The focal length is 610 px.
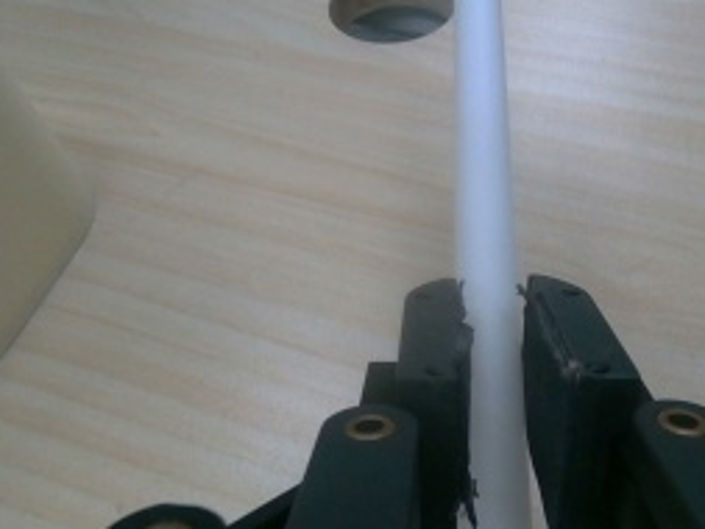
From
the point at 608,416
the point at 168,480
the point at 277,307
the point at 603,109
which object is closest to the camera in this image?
the point at 608,416

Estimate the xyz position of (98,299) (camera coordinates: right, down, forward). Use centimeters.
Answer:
(-7.0, 1.0, 18.1)

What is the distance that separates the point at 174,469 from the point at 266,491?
0.078ft

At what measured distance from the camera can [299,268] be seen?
0.577 feet

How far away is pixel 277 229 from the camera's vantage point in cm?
18.5

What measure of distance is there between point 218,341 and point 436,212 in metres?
0.071

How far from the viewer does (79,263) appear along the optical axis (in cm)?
18.9

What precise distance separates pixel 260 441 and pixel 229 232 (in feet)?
0.216

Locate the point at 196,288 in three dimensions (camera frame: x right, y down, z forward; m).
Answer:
(-0.043, 0.007, 0.178)

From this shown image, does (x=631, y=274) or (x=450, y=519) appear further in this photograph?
(x=631, y=274)

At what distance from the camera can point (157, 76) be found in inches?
9.17

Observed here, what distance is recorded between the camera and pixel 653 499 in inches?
2.32

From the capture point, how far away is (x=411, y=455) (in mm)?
63

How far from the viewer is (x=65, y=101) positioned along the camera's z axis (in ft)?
0.761

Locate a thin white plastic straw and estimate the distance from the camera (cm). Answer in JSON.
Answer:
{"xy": [489, 160], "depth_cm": 11.2}

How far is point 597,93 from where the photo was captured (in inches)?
7.71

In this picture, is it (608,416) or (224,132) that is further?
(224,132)

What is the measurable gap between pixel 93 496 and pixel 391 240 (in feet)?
0.322
